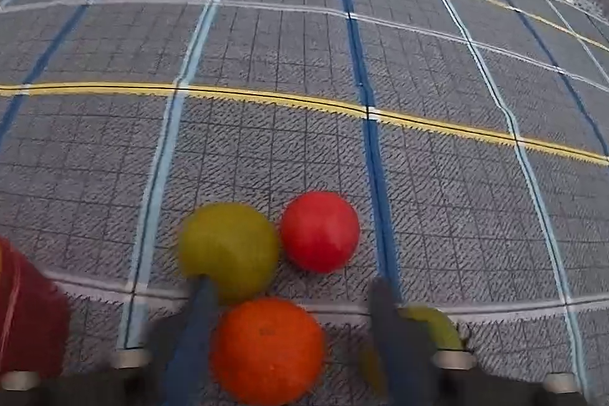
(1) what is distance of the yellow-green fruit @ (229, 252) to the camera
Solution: Maybe 12.4 cm.
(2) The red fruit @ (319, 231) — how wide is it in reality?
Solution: I'd put it at 3.1 cm.
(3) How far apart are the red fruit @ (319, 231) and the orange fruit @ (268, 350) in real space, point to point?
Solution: Looks like 4.8 cm.
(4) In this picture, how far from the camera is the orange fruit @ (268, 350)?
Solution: Depth: 10.7 cm.
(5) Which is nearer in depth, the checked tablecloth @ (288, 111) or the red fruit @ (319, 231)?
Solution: The red fruit, it seems.
